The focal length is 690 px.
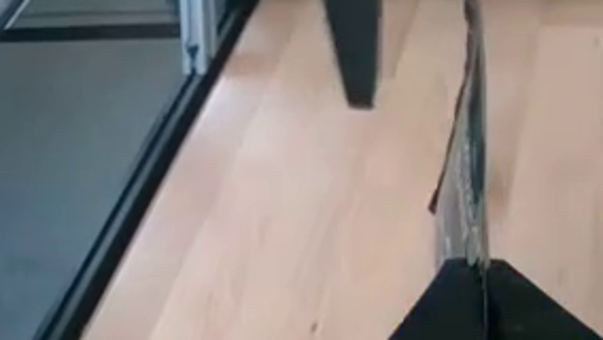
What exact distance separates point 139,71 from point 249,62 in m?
0.137

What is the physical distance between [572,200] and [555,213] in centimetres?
1.2

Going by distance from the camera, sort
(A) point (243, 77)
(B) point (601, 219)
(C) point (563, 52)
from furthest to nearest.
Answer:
(A) point (243, 77) → (C) point (563, 52) → (B) point (601, 219)

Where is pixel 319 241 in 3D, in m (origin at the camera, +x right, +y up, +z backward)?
(0.012, -0.042, -0.407)

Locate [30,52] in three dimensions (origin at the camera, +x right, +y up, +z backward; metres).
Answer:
(-0.834, 0.367, -2.314)

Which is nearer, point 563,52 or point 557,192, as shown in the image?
point 557,192

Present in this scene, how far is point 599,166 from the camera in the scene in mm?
373

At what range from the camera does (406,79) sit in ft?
1.542

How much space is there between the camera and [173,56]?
0.637 metres

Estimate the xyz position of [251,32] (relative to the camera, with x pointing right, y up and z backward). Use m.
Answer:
(-0.037, 0.108, -0.562)

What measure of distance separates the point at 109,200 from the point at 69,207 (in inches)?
2.08

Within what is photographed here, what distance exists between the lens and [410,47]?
1.606 ft

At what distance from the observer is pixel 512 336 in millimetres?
77

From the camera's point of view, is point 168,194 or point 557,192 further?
point 168,194

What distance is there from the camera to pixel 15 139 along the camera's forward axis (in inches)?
79.98

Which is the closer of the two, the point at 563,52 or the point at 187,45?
the point at 563,52

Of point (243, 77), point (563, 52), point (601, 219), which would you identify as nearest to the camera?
point (601, 219)

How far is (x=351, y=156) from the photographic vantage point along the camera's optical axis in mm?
442

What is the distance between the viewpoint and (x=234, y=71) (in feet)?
1.766

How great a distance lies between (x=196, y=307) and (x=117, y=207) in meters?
0.105

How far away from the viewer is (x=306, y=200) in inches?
16.94

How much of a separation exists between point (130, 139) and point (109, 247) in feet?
0.444

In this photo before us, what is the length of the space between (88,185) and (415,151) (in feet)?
0.825
